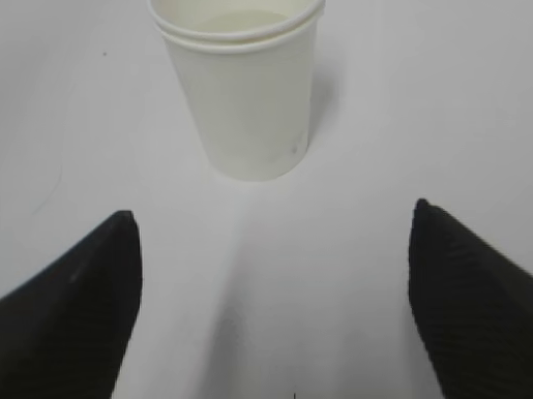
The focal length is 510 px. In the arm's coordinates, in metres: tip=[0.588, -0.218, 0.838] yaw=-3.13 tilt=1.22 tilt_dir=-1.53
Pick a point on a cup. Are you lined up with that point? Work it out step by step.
Cup: pixel (241, 99)
Spot straight below the gripper: (291, 370)
Error right in the picture: about -0.014 m
Error up in the picture: about 0.086 m
Picture right, in the arm's axes = (cos(yaw), sin(yaw)) = (cos(-3.13), sin(-3.13)) = (-1.000, -0.012)
Picture up, in the arm's axes = (-sin(yaw), cos(yaw)) = (0.012, -1.000)
Move = error right * picture right + error up * picture up = -0.014 * (-1.000, -0.012) + 0.086 * (0.012, -1.000) = (0.015, -0.086) m
Goal = tip + move = (0.588, -0.218) + (0.015, -0.086) = (0.603, -0.304) m
Distance to move = sqrt(0.015^2 + (-0.086)^2) = 0.087 m
Lined up (within 0.02 m)? 0.087 >= 0.02, so no
